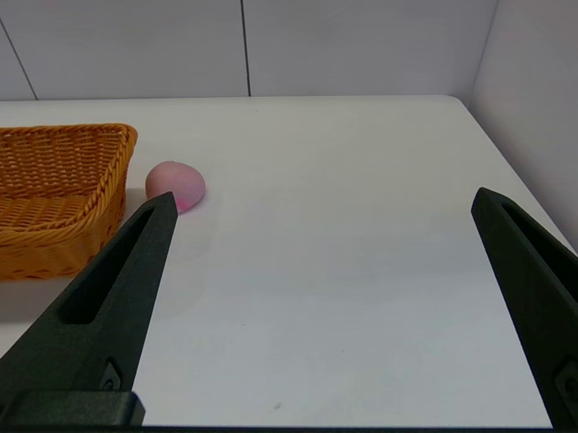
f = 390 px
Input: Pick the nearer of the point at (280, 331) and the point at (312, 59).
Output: the point at (280, 331)
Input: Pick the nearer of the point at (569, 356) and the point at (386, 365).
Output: the point at (569, 356)
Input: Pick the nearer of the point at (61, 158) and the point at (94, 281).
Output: the point at (94, 281)
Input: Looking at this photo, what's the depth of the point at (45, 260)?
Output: around 13 inches
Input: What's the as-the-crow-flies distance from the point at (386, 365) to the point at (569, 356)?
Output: around 9 inches
